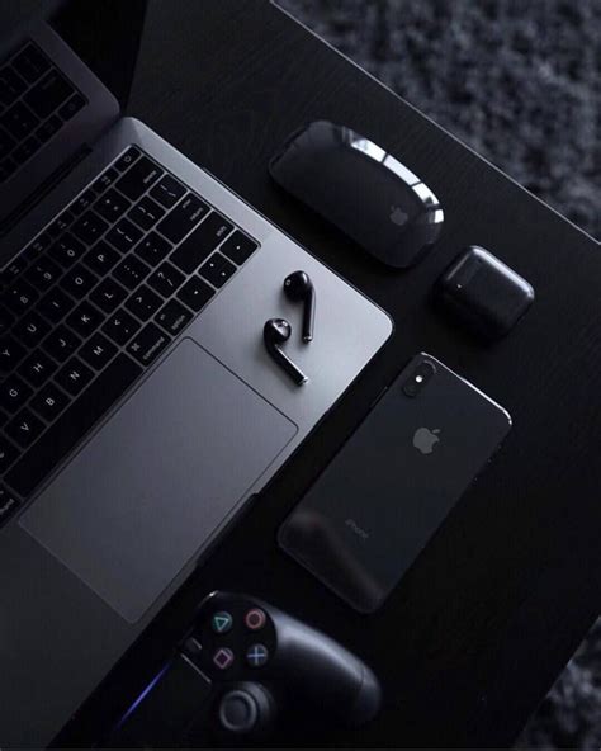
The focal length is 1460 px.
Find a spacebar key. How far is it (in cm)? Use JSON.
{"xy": [72, 425], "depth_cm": 81.0}
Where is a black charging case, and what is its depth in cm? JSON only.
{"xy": [483, 293], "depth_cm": 84.8}
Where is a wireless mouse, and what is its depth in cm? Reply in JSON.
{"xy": [360, 192], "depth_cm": 86.0}
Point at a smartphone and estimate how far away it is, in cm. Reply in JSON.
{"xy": [394, 482], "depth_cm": 81.7}
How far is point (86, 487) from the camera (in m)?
0.800
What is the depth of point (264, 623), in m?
0.762
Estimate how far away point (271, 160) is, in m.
0.877
